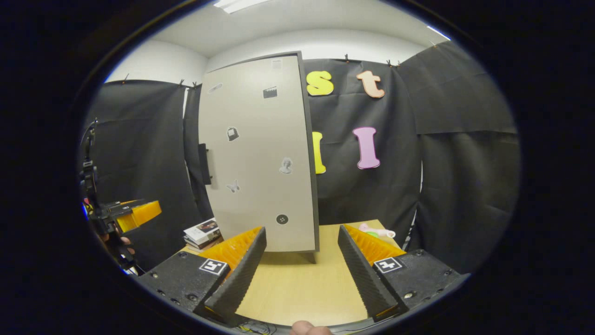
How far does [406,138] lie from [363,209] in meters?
0.655

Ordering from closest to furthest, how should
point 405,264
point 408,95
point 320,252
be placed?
point 405,264 → point 320,252 → point 408,95

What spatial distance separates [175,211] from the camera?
772 mm

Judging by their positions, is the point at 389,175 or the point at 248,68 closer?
the point at 248,68

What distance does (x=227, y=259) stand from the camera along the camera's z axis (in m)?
0.080

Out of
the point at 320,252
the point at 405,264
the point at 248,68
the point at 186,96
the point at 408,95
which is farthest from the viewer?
the point at 186,96

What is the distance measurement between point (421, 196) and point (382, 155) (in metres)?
0.516

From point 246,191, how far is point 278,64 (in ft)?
1.698

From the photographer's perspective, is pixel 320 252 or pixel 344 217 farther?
pixel 344 217

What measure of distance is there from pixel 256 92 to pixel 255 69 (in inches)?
4.62

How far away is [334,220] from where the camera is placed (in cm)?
102.1

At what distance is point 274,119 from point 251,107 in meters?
0.092

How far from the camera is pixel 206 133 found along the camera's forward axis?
42.6cm

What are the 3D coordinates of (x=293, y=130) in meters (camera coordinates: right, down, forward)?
(-0.017, -0.139, 0.439)

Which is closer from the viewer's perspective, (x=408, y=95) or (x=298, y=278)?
(x=298, y=278)

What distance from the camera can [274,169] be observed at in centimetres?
45.3

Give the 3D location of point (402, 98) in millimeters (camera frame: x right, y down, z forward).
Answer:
(774, -610, 784)

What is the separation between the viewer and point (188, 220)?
86.4cm

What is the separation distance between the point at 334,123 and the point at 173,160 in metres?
1.218

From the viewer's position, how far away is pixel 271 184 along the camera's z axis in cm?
45.9

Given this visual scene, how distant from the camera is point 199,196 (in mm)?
1001

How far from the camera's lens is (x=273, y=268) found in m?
0.535

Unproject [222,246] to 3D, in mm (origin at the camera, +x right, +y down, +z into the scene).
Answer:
(-63, 70, 96)
